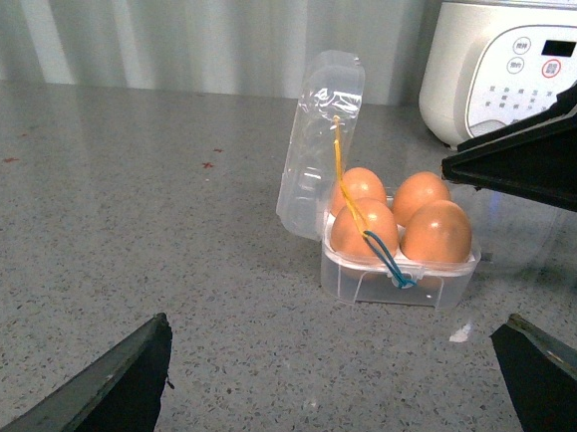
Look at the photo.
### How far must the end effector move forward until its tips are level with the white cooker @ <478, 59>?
39.5 cm.

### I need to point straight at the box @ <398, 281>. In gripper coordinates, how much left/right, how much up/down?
5.0 cm to the right; 6.4 cm down.

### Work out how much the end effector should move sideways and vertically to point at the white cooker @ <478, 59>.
19.0 cm to the right; 3.0 cm up.

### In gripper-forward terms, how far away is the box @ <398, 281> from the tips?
11.2 cm.

